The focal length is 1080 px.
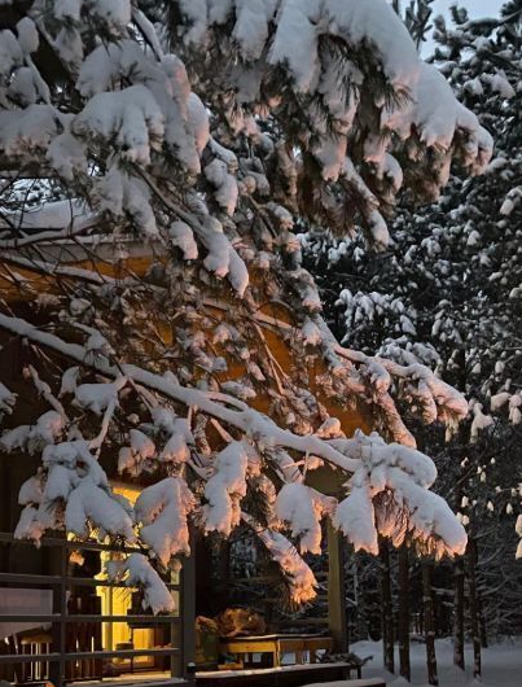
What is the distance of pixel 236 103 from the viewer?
4788 millimetres

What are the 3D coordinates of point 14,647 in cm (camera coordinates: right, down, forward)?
(-189, 233, 833)

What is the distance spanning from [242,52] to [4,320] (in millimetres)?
2687

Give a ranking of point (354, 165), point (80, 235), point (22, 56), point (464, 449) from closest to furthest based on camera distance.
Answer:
point (22, 56)
point (354, 165)
point (80, 235)
point (464, 449)

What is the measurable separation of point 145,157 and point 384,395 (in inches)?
139

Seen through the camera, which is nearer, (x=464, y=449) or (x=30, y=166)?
(x=30, y=166)

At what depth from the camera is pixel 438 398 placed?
7040mm

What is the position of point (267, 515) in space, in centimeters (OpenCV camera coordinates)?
(4, 99, 626)

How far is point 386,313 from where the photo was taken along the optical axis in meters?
18.6

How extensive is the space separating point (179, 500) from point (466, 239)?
38.9ft

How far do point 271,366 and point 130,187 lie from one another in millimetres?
3439

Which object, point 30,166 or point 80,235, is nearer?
point 30,166

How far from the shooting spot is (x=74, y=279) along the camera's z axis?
24.2 ft

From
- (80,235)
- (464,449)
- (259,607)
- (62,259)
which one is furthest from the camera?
(259,607)

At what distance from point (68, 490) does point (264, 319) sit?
2452 mm

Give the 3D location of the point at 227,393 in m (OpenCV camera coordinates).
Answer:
(-0.22, 0.32, 7.03)

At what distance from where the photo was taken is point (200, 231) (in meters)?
5.50

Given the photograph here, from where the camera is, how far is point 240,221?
6.71m

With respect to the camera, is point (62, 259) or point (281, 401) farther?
point (62, 259)

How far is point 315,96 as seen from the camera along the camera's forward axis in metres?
4.37

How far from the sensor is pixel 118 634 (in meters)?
12.7

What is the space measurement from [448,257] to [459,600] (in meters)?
6.08

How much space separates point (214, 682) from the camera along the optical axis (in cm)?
1028
